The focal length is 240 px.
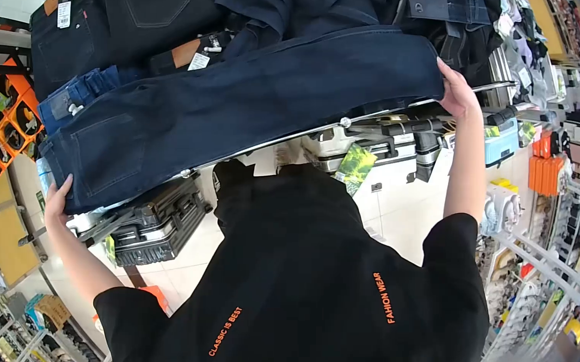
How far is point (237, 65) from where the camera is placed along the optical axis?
437 mm

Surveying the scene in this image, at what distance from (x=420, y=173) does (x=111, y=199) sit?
3.374 ft

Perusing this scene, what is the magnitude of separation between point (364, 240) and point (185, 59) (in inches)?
22.07

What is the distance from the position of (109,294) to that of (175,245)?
1.963 feet

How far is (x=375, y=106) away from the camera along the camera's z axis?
48.6 centimetres

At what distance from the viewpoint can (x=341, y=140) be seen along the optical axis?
0.769 metres

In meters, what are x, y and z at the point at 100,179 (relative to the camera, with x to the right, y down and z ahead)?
(-0.417, -0.003, 0.402)

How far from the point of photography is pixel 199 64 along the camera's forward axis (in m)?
0.508

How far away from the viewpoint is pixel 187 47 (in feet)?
1.595

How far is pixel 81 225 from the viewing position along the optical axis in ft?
2.557

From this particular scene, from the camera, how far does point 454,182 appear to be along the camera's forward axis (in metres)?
0.376

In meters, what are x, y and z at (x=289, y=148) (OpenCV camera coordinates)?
(-0.004, -0.177, 1.295)

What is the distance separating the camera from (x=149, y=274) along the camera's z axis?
1540 mm

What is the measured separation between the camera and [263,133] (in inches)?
20.13

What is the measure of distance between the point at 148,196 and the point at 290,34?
3.425 ft

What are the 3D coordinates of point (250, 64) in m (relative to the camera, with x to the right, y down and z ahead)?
(-0.075, -0.235, 0.431)
